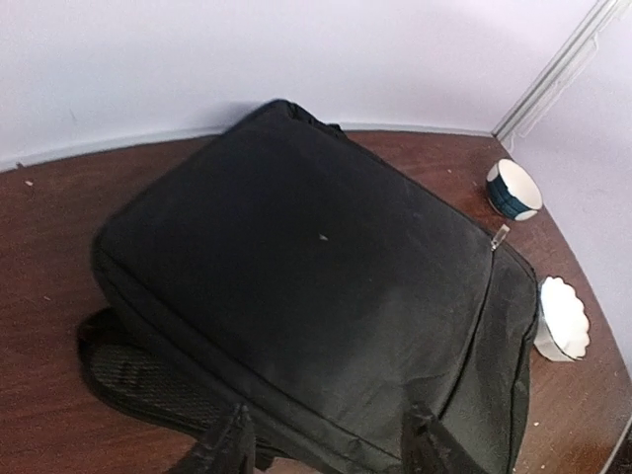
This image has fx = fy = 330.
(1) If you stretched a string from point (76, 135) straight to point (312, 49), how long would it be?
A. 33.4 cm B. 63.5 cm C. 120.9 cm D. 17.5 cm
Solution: A.
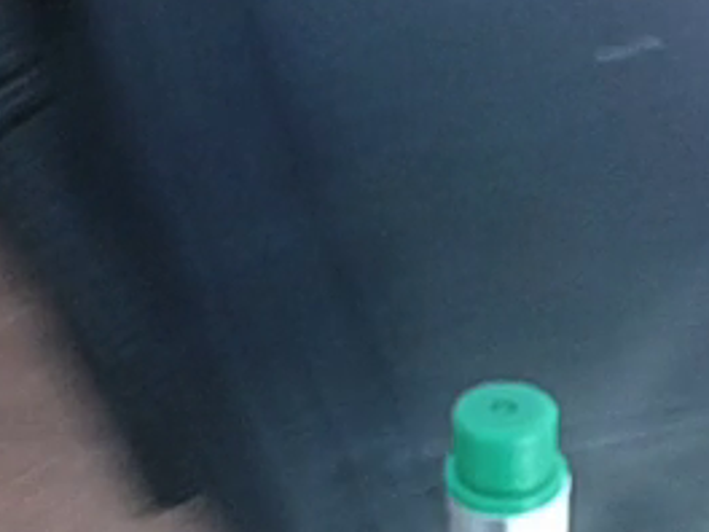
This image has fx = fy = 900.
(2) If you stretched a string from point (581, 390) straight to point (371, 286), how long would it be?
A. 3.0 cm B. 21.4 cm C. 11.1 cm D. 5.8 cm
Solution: D.
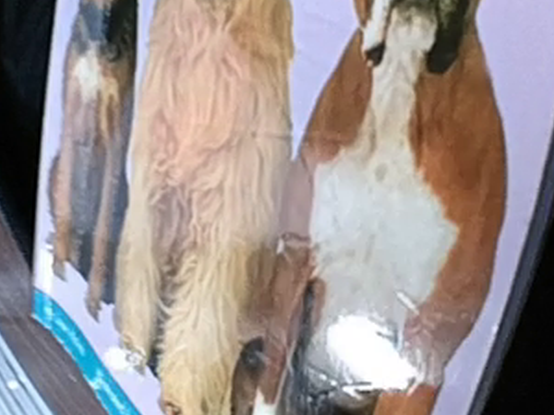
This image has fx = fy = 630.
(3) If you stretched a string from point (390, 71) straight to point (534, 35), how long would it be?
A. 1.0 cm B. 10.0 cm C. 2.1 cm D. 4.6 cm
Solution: C.
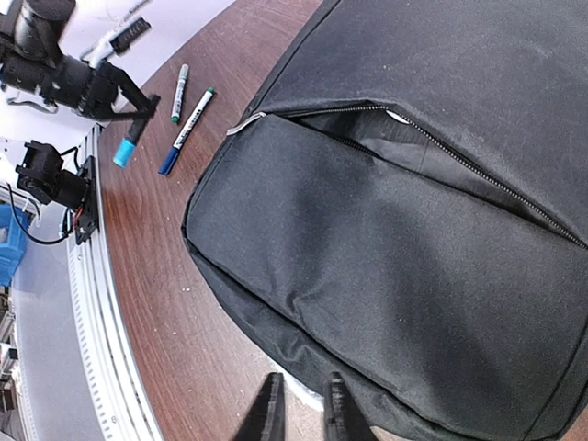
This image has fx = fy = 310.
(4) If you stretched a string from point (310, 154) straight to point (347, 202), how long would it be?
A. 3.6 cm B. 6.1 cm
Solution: A.
